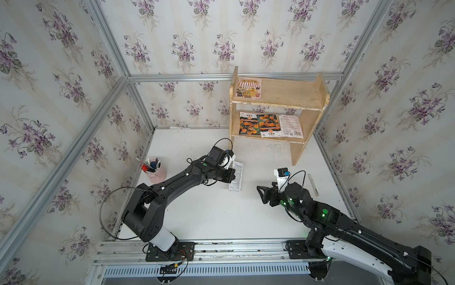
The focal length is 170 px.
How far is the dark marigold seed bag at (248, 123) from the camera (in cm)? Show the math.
Endpoints: (238, 123), (259, 123)
Physical size ≈ 11.4 cm
Apparent size = 259 − 238 = 21 px
Depth = focal length × physical size ÷ apparent size = 170 × 11.4 ÷ 21 = 92.3 cm
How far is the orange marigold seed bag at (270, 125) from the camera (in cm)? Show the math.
Endpoints: (259, 125), (280, 125)
Physical size ≈ 11.5 cm
Apparent size = 280 − 259 = 21 px
Depth = focal length × physical size ÷ apparent size = 170 × 11.5 ÷ 21 = 93.1 cm
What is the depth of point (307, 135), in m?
0.835
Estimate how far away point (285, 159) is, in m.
1.068
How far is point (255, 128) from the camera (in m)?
0.922
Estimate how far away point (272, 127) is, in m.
0.934
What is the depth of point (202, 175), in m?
0.594
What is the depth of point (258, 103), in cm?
73.0
